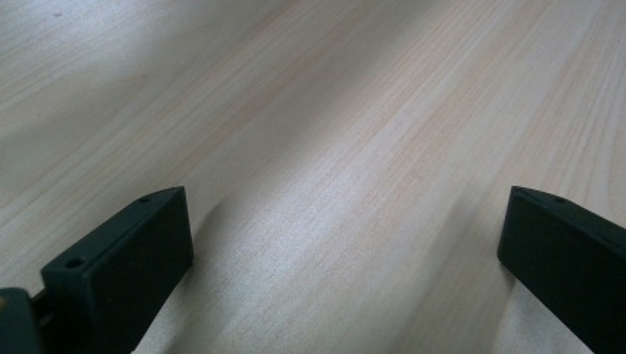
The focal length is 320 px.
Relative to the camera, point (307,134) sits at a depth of 122 millimeters.
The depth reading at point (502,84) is 131 millimeters.
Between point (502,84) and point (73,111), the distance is 175 millimeters.
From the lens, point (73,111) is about 128 millimeters away.
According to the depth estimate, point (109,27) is 152 millimeters from the camera.
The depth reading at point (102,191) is 113 millimeters.
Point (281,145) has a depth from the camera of 122 millimeters.
